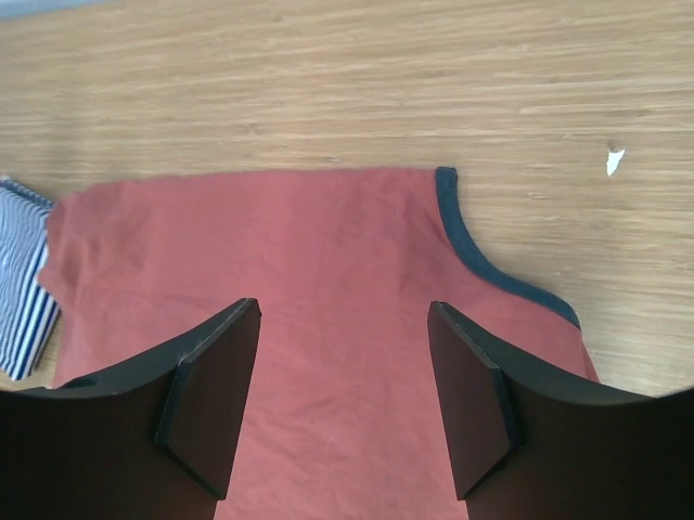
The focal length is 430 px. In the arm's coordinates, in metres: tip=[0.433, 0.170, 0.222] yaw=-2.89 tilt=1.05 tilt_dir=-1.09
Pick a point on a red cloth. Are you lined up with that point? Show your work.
Red cloth: pixel (343, 255)
Spot straight below the gripper: (436, 315)
Error right in the picture ≈ -0.079 m
Error up in the picture ≈ 0.051 m
Picture right, in the arm's axes = (cos(yaw), sin(yaw)) = (cos(-2.89), sin(-2.89)) = (-0.969, -0.249)
Picture up, in the arm's axes = (-sin(yaw), cos(yaw)) = (0.249, -0.969)
Move = error right × picture right + error up × picture up = -0.079 × (-0.969, -0.249) + 0.051 × (0.249, -0.969) = (0.089, -0.030) m
New position = tip + move = (0.433, 0.170) + (0.089, -0.030) = (0.522, 0.140) m
Distance to move = √(0.089² + (-0.030)²) = 0.094 m
Lined up (within 0.02 m)? 0.094 ≥ 0.02, so no
